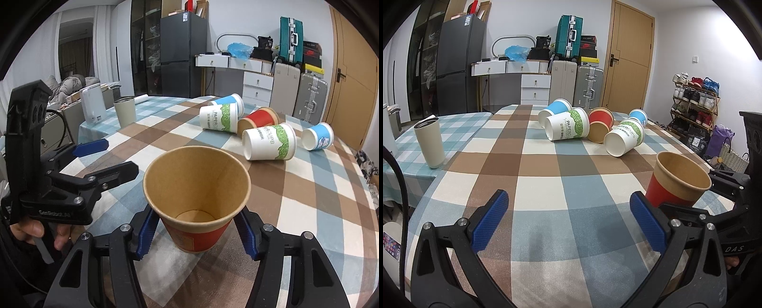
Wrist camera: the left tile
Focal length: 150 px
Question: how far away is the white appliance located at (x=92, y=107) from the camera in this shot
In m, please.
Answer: 0.639 m

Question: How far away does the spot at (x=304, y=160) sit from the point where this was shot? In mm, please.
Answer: 265 mm

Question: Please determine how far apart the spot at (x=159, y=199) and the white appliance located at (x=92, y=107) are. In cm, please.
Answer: 85.6 cm

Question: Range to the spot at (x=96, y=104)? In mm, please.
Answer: 676 mm

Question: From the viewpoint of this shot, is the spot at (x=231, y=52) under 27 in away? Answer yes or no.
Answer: no

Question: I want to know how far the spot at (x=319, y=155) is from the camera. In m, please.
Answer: 0.283 m

